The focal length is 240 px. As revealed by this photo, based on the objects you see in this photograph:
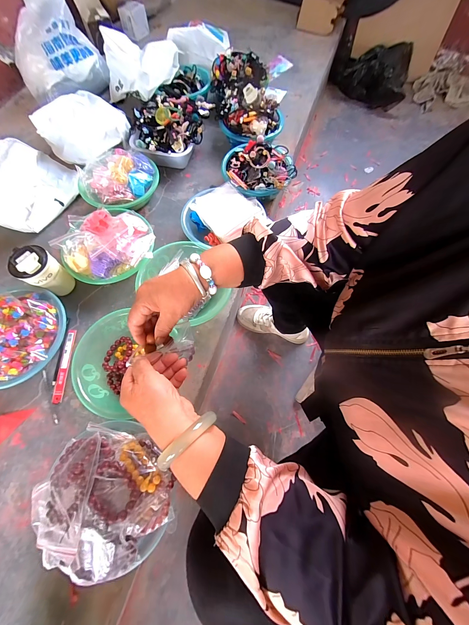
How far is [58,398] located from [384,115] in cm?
189.1

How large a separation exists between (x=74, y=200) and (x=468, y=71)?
2217 millimetres

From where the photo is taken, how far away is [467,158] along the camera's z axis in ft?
0.59

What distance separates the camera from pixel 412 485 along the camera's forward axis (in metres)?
0.20

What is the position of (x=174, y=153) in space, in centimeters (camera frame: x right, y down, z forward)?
(-19.8, -52.3, 76.1)

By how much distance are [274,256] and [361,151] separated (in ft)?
4.16

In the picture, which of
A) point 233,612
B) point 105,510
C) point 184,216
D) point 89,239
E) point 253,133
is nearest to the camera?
point 233,612

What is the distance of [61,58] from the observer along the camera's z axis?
2.783ft

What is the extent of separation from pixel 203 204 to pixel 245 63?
60.7 cm

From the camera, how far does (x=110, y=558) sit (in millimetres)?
379

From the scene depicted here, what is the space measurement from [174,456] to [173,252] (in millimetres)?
525

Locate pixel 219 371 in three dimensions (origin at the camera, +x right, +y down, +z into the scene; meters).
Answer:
(-0.052, 0.188, 0.776)

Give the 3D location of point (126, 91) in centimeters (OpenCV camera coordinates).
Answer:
(-43.7, -89.6, 92.6)

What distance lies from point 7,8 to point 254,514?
5.864 feet

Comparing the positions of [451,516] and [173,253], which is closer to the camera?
[451,516]

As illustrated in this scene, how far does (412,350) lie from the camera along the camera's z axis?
21.4cm

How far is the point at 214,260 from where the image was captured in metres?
0.30

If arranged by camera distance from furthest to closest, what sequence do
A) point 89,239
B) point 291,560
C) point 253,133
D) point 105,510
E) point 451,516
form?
point 253,133, point 89,239, point 105,510, point 291,560, point 451,516

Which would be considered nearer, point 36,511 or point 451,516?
point 451,516

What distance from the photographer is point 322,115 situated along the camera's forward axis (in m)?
1.25

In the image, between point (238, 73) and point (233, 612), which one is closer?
point (233, 612)

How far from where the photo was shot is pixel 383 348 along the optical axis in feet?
0.78

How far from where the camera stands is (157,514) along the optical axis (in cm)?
42.6
